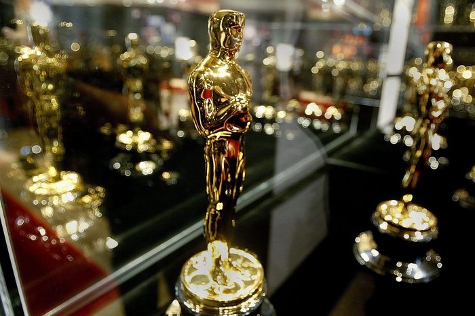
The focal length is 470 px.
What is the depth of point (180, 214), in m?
0.79
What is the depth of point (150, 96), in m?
0.80
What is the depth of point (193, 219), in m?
0.80
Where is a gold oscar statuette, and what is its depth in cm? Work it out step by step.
Position in the image: (419, 155)
Edges: (396, 279), (441, 41)
Size in the image = sqrt((441 - 396)**2 + (279 - 41)**2) = 242 px
True size ~ 33.5 cm
Depth = focal length * true size / size in the image = 470 * 33.5 / 242 = 65.1 cm
